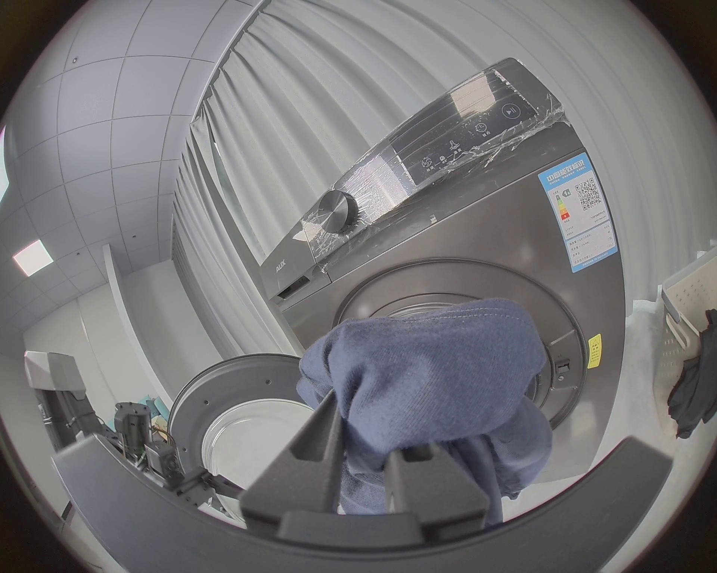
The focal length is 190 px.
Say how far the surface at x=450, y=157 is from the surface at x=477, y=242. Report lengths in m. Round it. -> Around 0.10 m
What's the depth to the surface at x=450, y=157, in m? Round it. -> Around 0.17 m
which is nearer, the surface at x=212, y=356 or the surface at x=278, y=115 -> The surface at x=278, y=115
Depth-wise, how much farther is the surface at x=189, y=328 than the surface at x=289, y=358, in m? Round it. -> Around 2.77 m
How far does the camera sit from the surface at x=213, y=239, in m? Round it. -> Around 1.43 m
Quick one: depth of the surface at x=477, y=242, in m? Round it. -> Around 0.19 m
